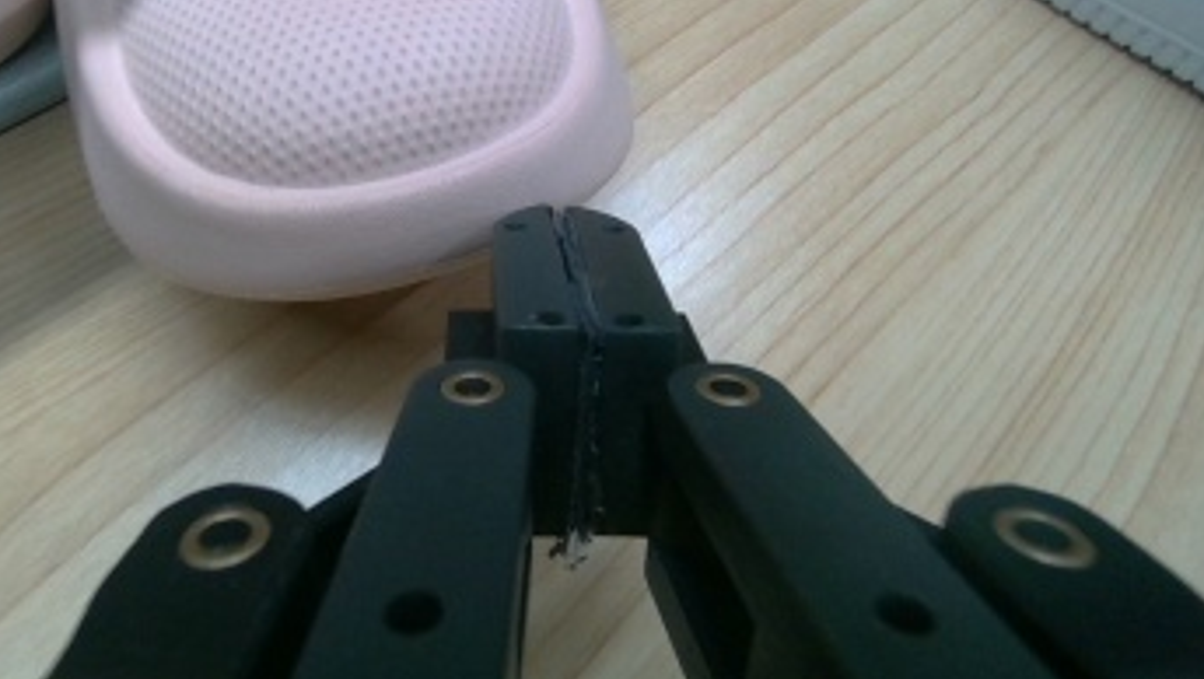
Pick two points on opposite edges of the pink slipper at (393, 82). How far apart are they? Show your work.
Actual span ≈ 8.3 cm
Edges: (71, 82), (628, 82)
Apparent span = 628 − 71 = 557 px
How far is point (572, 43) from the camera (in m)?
0.109
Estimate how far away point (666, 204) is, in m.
0.152
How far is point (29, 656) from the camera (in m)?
0.107
